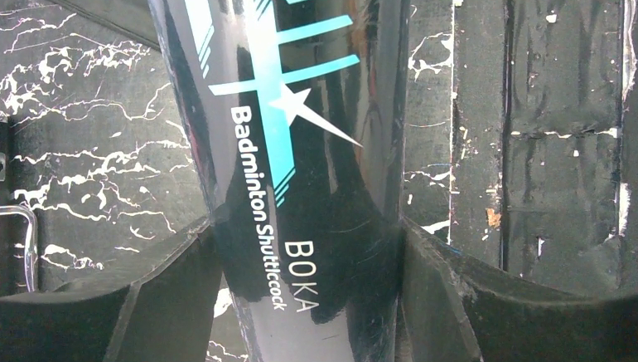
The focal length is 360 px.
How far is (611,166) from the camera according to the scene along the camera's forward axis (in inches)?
8.84

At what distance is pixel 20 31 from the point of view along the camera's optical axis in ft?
1.20

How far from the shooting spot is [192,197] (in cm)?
30.5

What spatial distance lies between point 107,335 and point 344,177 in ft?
0.19

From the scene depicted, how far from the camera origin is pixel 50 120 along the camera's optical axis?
0.35 m

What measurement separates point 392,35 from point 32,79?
422mm

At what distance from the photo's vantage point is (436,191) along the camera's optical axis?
0.823ft

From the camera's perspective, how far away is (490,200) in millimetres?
247

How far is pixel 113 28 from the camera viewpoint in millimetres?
331

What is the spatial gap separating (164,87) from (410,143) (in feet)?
0.71

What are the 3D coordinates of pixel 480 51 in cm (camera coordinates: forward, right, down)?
(25.0, 11.2, -9.0)

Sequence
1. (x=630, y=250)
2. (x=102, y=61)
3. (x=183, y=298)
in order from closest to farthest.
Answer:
(x=183, y=298) < (x=630, y=250) < (x=102, y=61)

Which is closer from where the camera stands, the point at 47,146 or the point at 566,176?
the point at 566,176

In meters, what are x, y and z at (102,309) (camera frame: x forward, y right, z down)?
(0.062, -0.038, 0.023)

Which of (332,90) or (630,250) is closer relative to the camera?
(332,90)

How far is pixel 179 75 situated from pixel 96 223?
314mm

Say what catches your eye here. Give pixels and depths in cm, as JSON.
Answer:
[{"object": "long black tube", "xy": [284, 142], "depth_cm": 8.2}]

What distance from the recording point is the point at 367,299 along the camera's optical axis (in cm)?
11.2
